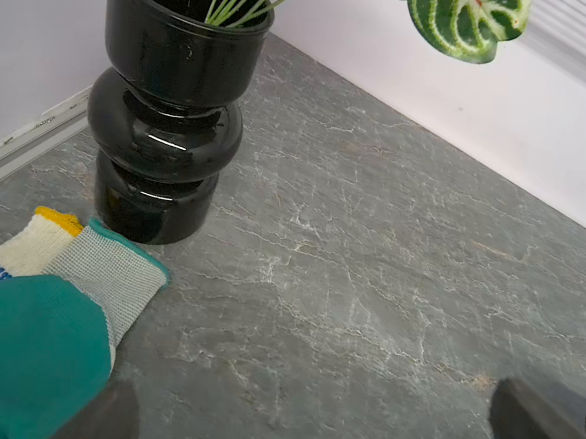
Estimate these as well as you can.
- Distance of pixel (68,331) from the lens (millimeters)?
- The depth is 243 millimeters.
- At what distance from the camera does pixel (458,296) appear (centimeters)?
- It's roughly 41.3 centimeters from the lens.
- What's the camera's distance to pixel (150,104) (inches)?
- Approximately 9.5 inches.
